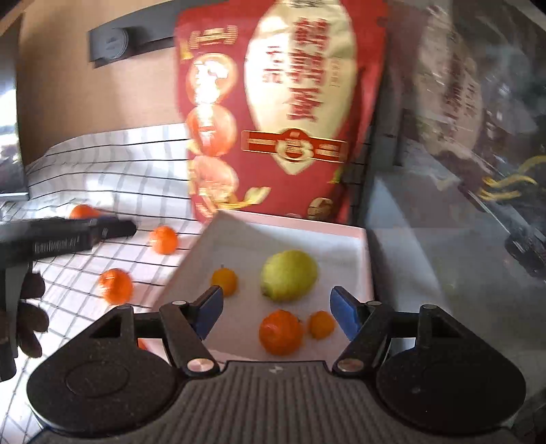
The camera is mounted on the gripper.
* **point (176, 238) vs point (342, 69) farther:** point (176, 238)
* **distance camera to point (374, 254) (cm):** 30
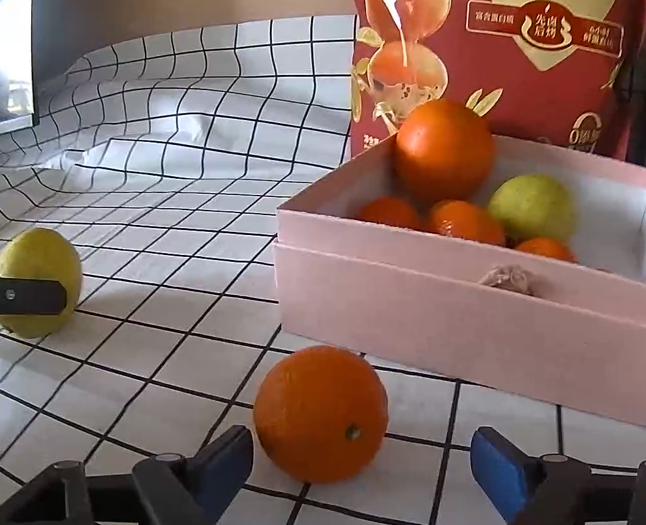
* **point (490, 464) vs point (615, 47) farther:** point (615, 47)
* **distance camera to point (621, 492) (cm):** 7
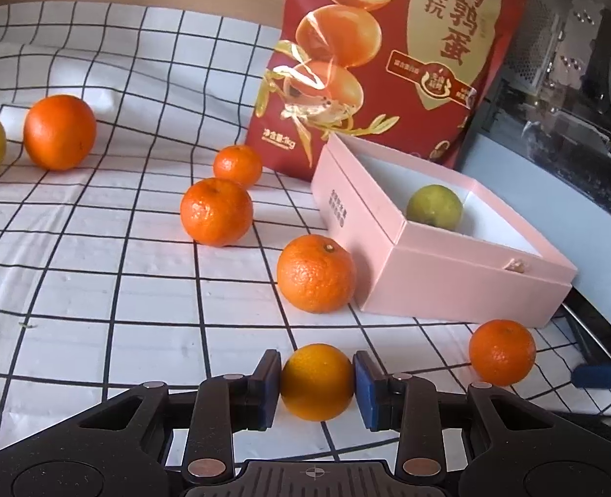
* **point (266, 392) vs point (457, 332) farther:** point (457, 332)
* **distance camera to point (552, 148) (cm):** 38
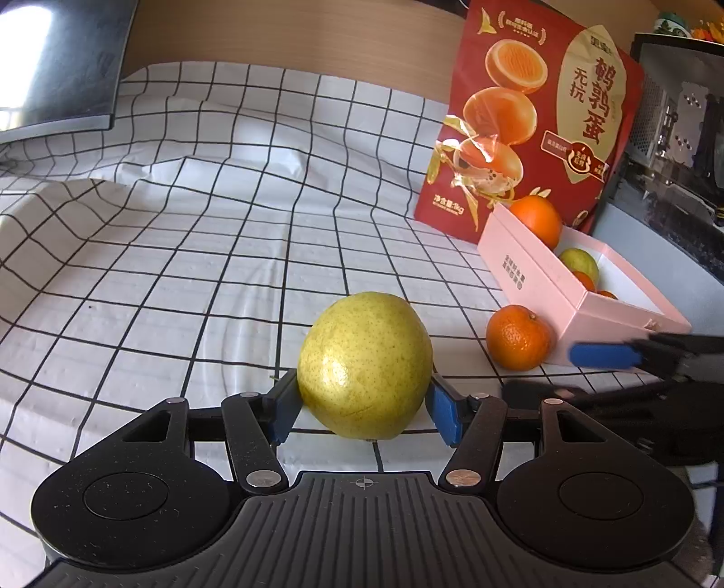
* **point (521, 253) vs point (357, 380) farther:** point (521, 253)
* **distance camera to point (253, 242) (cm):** 29
